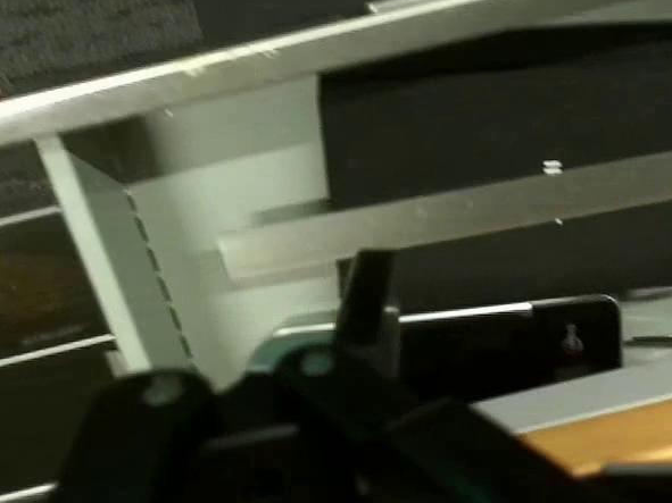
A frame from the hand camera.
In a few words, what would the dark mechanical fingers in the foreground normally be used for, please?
Grasping and holding objects
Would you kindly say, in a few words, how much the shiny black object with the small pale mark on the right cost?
The photo can't tell that
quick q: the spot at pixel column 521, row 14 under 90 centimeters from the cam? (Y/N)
Y.
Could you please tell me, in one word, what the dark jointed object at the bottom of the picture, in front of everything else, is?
Gripper
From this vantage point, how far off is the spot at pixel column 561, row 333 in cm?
Approx. 49.0 centimeters.
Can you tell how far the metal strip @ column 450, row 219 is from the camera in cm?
Approx. 46.4 centimeters.
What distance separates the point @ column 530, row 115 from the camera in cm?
Approx. 44.4 centimeters.
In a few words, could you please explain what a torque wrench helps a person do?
Tighten bolts to a set torque
